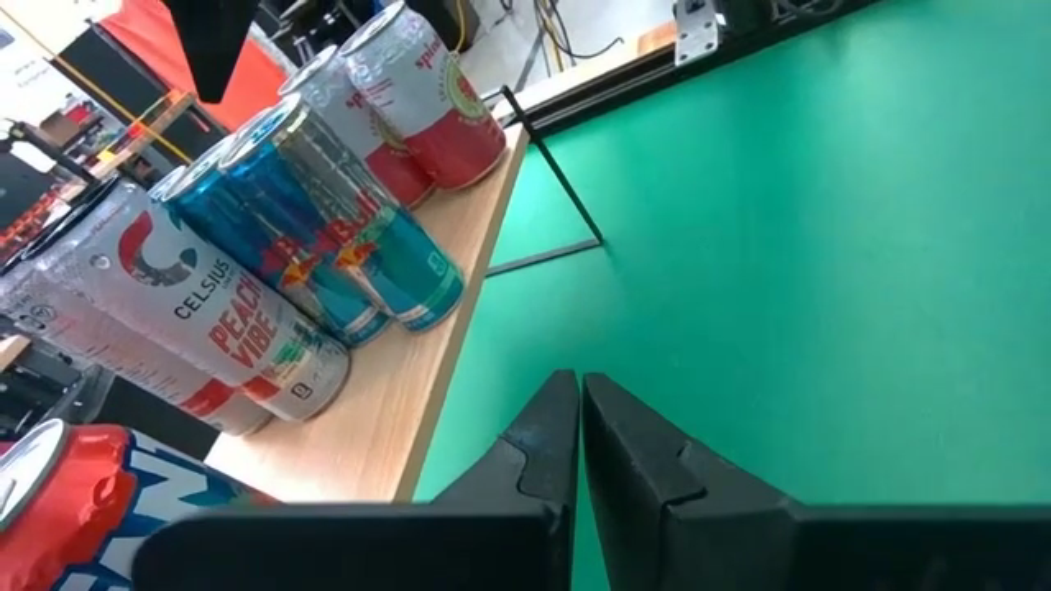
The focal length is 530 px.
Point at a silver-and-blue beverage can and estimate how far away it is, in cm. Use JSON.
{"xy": [304, 183], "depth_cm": 24.7}
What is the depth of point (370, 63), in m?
0.336
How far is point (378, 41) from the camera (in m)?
0.331
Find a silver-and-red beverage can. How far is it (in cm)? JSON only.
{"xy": [122, 253], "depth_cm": 23.7}
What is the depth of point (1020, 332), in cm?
28.7
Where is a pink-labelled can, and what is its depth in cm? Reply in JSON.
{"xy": [406, 74], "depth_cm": 33.9}
